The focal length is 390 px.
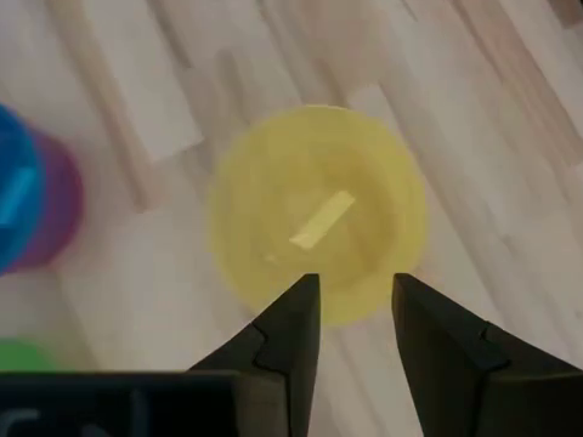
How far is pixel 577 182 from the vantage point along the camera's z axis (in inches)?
8.71

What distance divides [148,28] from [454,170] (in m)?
0.24

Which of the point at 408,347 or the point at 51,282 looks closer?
the point at 408,347

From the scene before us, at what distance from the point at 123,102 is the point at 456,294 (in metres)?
0.26

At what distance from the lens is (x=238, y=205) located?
265 mm

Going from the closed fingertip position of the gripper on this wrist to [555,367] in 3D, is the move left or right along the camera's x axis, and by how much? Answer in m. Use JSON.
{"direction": "right", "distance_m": 0.021}

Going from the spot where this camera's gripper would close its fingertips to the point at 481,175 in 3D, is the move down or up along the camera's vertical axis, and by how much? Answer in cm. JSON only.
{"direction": "up", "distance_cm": 4.6}

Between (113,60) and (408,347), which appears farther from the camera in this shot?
(113,60)

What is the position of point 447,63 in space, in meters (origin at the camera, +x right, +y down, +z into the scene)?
(0.100, -0.099, 0.243)

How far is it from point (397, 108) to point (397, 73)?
0.077 ft

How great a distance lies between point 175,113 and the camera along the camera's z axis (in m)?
0.28

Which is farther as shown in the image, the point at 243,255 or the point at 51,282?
the point at 51,282

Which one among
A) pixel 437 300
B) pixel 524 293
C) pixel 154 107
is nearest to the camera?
pixel 437 300

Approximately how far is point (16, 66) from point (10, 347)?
0.679ft

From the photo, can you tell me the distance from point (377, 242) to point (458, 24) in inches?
5.88

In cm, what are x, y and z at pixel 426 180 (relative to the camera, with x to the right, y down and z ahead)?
(8.5, -2.4, 24.0)

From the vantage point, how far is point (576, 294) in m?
0.22

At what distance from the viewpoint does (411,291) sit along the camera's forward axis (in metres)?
0.09

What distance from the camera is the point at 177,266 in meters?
0.27

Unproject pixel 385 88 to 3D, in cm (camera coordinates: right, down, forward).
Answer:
(6.1, -8.5, 25.0)

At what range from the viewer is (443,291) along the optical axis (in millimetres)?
233

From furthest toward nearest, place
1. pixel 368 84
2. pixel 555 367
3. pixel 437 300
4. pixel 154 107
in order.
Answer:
pixel 154 107 → pixel 368 84 → pixel 437 300 → pixel 555 367

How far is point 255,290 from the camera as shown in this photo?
258 millimetres

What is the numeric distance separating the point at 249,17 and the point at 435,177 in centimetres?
16.8

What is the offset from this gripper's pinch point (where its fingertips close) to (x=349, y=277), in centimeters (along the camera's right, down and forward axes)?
(1.7, 1.8, 13.8)

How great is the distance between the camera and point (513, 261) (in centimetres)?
22.6

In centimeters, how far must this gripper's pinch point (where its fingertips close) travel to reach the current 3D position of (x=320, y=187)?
15.1
